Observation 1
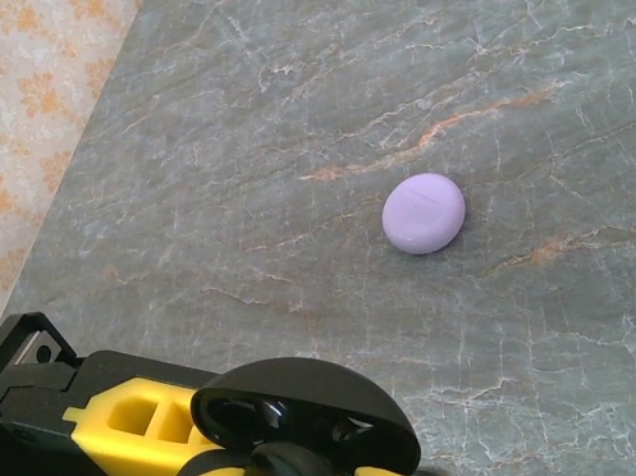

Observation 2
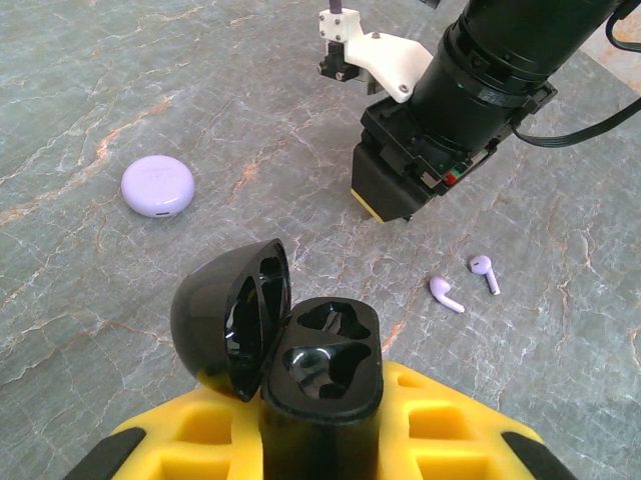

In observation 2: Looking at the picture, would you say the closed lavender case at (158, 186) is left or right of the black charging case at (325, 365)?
left
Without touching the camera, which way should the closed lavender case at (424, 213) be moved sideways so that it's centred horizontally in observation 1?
left
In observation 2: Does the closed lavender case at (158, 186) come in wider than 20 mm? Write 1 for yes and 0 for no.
1
